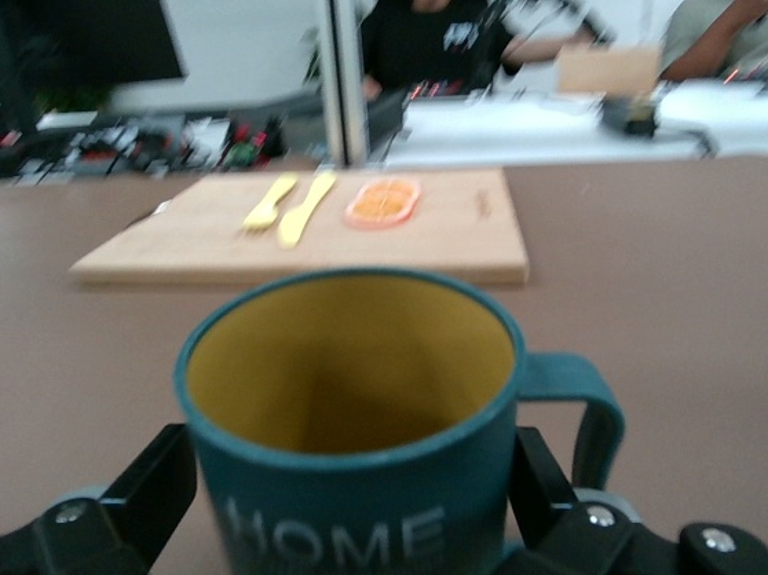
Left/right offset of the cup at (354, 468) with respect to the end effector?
The lateral shift required before the jaws line up with the cup at (354, 468) is 0.005 m to the right.
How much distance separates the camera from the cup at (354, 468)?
Measured from the camera, the cup at (354, 468) is 0.093 m away.
